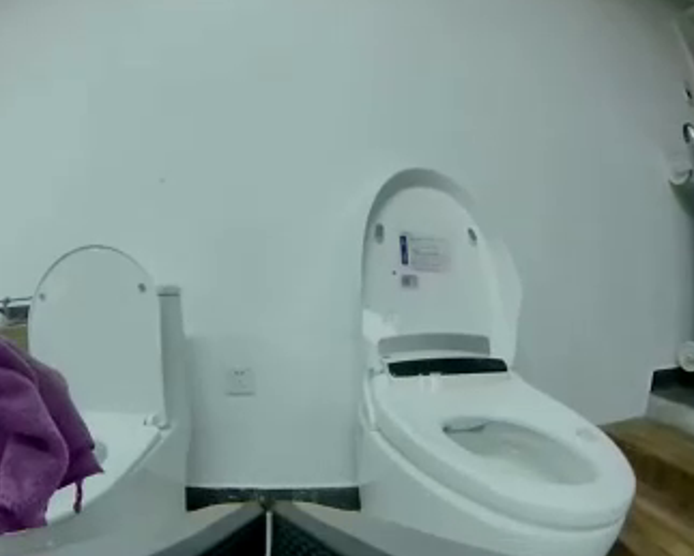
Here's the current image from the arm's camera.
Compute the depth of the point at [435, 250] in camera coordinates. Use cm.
90.4 centimeters
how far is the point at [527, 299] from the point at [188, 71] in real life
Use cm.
129.8 centimeters
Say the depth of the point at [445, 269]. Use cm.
89.2 centimeters
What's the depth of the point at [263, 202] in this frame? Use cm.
91.7 centimeters
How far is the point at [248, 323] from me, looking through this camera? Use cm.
88.0 centimeters
